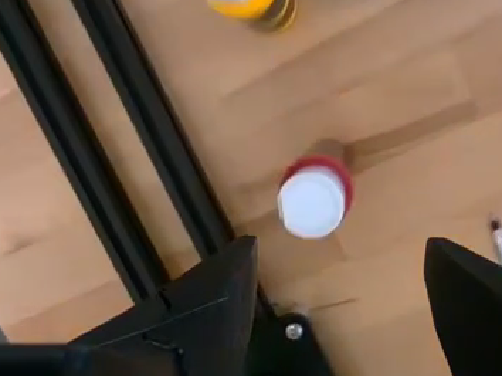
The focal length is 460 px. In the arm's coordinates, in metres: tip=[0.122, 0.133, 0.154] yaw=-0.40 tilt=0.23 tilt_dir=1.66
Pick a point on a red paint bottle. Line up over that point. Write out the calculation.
Red paint bottle: at (315, 197)
Spot straight below the gripper: (345, 198)
Error right in the picture: about -0.012 m
Error up in the picture: about 0.000 m
Picture right, in the arm's axes = (cos(yaw), sin(yaw)) = (cos(-0.40), sin(-0.40)) = (0.921, -0.389)
Picture up, in the arm's axes = (-sin(yaw), cos(yaw)) = (0.389, 0.921)
Move = error right * picture right + error up * picture up = -0.012 * (0.921, -0.389) + 0.000 * (0.389, 0.921) = (-0.011, 0.005) m
Goal = tip + move = (0.122, 0.133) + (-0.011, 0.005) = (0.111, 0.138) m
Length of the move = sqrt((-0.011)^2 + 0.005^2) = 0.012 m
Already lined up (within 0.02 m)? 0.012 < 0.02, so yes
